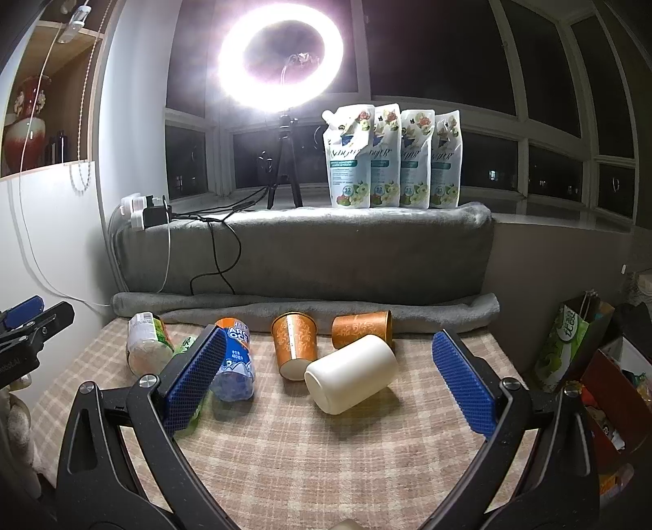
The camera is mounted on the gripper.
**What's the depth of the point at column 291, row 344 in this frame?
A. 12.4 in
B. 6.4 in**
A.

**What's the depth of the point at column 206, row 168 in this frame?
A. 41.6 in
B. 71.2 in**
A.

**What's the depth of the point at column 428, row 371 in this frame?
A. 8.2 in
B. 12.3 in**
B.

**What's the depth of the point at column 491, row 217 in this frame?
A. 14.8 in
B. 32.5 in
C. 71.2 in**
A.

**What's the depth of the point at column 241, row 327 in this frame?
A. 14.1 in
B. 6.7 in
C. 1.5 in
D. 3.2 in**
A.

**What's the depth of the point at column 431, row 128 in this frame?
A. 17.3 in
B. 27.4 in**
A.

